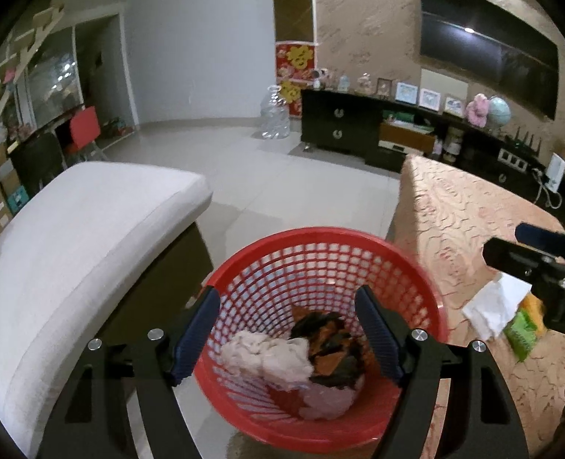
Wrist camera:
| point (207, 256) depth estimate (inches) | 21.7 |
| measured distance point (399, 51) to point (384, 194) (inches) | 43.4 |
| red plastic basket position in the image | (323, 241) |
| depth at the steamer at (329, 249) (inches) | not in this picture |
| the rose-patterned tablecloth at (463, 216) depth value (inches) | 13.5 |
